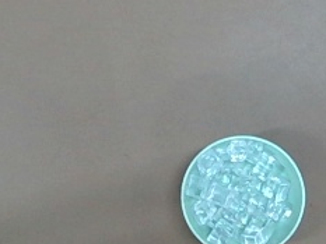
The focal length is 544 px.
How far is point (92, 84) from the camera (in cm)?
64.1
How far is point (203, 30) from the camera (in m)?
0.630
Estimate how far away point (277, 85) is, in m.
0.629
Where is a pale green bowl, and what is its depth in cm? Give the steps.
Pixel: (191, 184)
Edge pixels: (181, 197), (305, 197)
Size in pixels = 305 - 181 = 124 px
Real size ≈ 13.6 cm
Depth = focal length × real size / size in pixels = 544 × 13.6 / 124 = 59.7 cm
